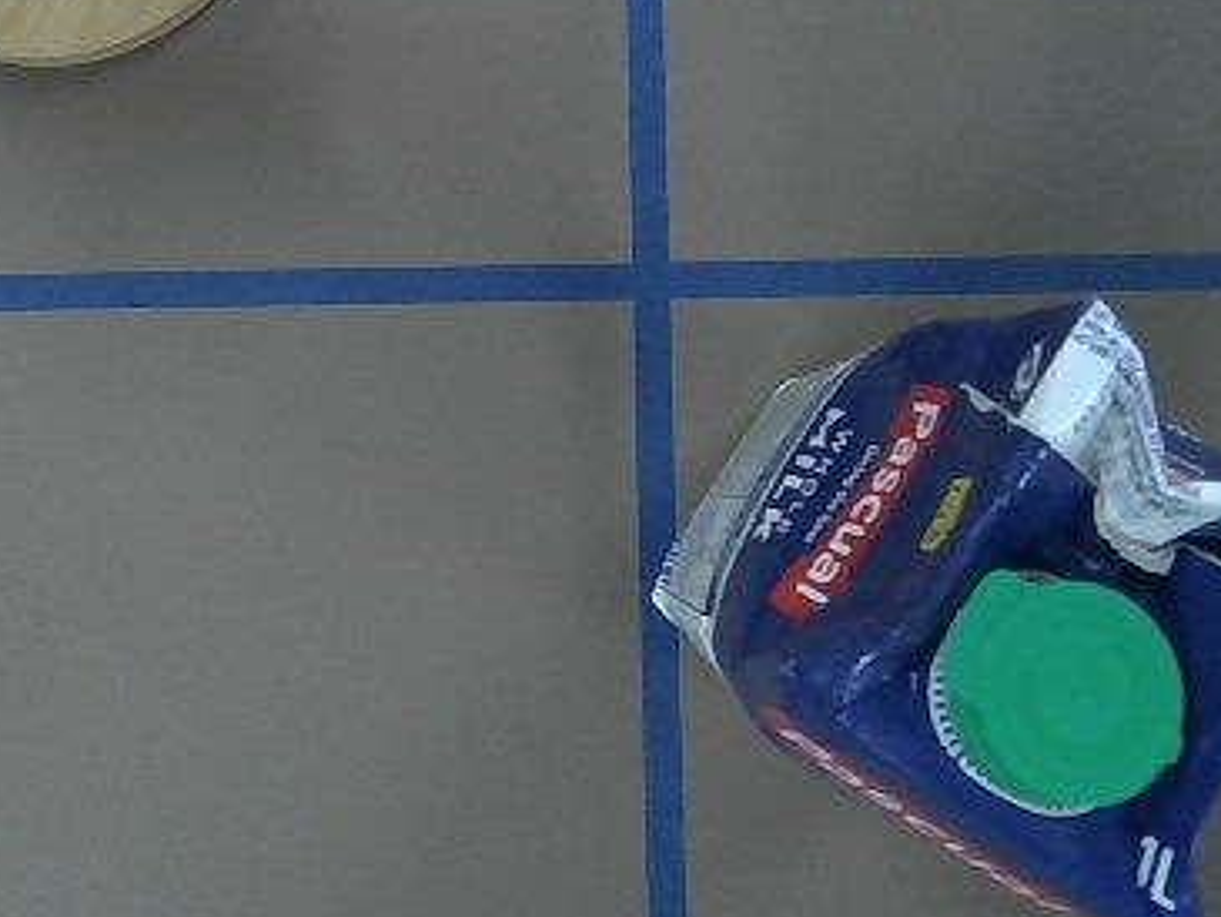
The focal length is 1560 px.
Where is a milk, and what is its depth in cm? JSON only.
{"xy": [1042, 647], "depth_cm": 21.6}
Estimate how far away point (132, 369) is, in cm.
42.4
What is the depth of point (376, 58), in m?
0.432
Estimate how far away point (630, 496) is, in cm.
41.5
